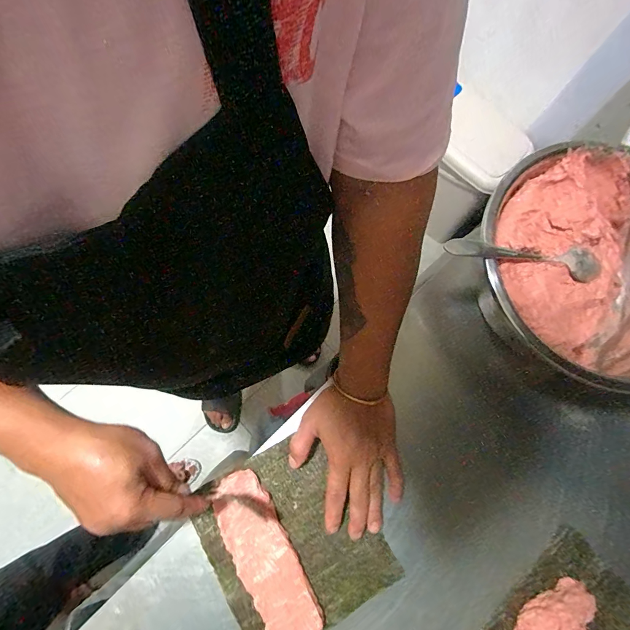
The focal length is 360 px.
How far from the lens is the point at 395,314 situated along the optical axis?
0.366 m

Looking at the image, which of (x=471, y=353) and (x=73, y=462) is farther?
(x=471, y=353)

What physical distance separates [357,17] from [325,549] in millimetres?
479

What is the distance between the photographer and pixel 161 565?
0.408 metres

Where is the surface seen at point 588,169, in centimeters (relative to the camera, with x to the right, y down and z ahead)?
(31.6, -16.8, 40.9)

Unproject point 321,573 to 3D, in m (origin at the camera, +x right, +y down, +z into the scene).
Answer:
(0.008, 0.297, 0.411)

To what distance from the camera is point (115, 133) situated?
16.0 cm

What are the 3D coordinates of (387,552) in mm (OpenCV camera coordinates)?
(86, 279, 418)

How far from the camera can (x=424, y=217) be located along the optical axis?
0.308 meters

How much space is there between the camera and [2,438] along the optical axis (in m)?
0.304

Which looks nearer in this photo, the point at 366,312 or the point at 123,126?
the point at 123,126

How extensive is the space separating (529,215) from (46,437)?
52.5 centimetres

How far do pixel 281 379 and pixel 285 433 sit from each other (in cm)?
81.6

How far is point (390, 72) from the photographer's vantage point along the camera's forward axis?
0.640 ft

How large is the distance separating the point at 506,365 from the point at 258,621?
1.417ft

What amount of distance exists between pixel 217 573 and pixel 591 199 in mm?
596

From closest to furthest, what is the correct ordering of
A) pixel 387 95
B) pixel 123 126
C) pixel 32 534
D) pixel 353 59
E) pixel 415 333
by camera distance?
pixel 123 126, pixel 353 59, pixel 387 95, pixel 415 333, pixel 32 534

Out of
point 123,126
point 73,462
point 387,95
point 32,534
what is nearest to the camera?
point 123,126

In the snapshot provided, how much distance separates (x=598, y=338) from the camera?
481 mm

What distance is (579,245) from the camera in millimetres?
400

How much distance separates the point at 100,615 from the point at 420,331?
1.815ft

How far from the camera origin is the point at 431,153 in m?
0.256

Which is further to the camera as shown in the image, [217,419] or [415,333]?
[217,419]
